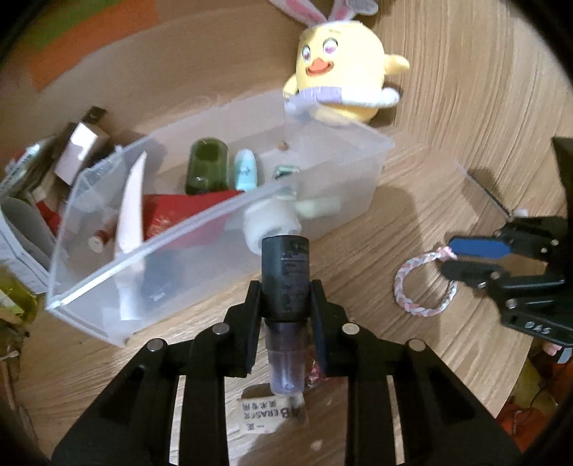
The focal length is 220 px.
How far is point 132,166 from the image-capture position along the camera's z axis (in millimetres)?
184

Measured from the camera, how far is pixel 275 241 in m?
0.112

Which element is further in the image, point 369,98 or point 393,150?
point 393,150

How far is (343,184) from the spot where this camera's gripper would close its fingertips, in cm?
7.9

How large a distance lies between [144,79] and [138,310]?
0.297 m

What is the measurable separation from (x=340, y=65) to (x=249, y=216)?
250 millimetres

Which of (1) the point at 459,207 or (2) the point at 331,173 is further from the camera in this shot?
(1) the point at 459,207

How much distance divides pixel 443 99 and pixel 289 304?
34.2 centimetres

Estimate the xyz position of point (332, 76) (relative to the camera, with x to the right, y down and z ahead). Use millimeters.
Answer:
(61, -203, 232)

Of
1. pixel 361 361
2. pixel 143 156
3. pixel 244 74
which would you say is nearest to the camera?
pixel 361 361

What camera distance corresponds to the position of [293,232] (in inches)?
5.98

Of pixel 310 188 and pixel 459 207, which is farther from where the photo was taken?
pixel 459 207

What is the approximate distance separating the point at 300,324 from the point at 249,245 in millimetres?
57

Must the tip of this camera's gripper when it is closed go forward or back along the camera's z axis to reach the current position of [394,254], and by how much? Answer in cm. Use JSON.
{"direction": "forward", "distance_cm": 3.5}

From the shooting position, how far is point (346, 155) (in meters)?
0.128

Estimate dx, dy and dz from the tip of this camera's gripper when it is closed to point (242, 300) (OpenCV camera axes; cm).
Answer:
(-3.1, 1.5, 1.9)

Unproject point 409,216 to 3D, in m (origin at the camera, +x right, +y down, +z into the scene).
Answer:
(0.121, -0.015, 0.191)

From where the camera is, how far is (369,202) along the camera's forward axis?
0.188m

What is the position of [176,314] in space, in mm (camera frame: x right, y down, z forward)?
(-83, 62, 142)

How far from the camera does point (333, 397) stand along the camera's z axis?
0.103 metres

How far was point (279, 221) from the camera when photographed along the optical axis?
0.441 ft

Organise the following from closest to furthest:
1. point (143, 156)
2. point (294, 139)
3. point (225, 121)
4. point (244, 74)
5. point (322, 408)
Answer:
1. point (322, 408)
2. point (143, 156)
3. point (225, 121)
4. point (294, 139)
5. point (244, 74)

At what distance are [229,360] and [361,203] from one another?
157mm

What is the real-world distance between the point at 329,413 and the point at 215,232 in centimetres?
12.5

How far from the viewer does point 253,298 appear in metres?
0.102

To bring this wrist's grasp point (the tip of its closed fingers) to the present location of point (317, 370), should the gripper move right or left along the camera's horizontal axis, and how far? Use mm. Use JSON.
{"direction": "right", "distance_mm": 19}

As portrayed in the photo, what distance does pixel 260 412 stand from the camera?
92mm
